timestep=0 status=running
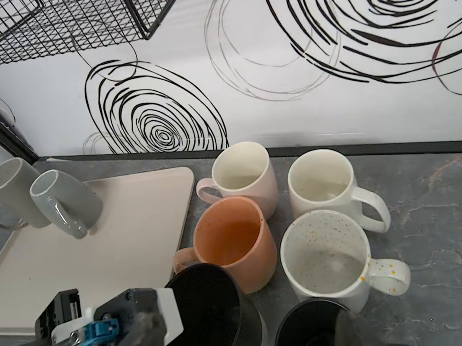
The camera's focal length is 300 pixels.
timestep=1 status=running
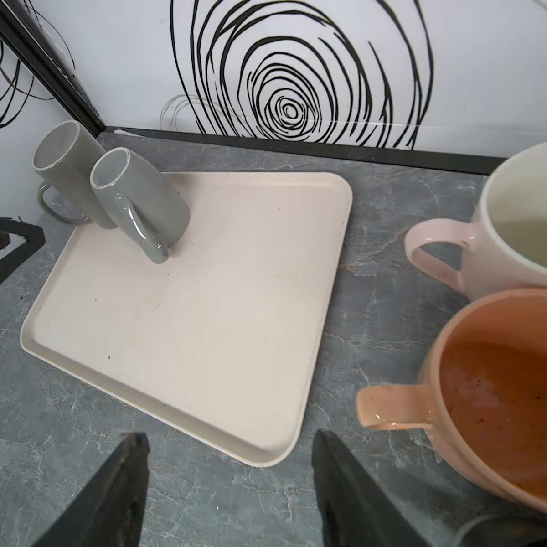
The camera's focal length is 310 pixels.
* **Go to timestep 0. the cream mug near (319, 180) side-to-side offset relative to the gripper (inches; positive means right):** 3.8
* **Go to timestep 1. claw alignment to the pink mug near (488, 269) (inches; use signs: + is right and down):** 5.7, -0.5
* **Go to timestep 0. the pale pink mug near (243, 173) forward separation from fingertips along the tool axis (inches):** 12.9
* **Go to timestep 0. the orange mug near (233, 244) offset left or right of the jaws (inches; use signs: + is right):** -0.8
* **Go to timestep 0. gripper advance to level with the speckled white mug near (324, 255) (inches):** 9.0
